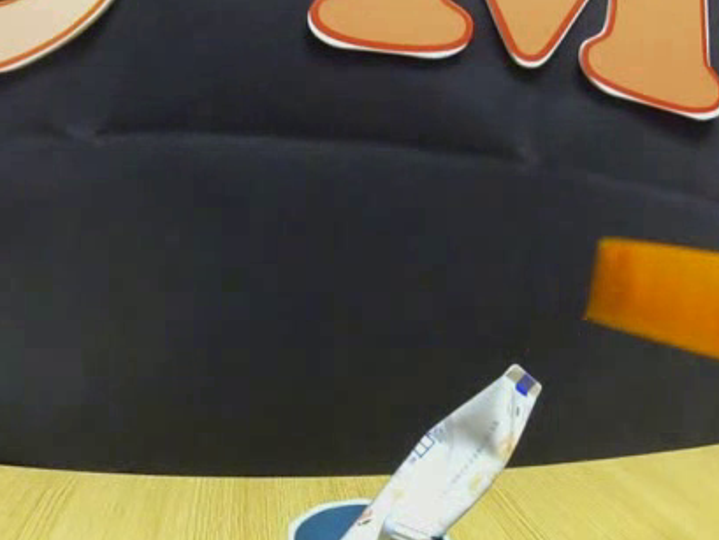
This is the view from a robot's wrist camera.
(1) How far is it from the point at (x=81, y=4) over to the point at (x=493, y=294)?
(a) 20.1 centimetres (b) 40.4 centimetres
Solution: (b)
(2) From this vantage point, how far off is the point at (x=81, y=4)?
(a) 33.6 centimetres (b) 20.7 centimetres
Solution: (a)
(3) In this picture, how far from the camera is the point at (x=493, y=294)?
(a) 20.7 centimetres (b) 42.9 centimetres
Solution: (b)
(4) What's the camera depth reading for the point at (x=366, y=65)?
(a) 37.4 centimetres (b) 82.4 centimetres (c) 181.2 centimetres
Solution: (a)
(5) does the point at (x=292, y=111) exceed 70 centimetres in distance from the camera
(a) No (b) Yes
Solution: (a)
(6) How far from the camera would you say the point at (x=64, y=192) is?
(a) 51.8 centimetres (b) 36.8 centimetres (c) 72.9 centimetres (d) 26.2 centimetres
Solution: (b)
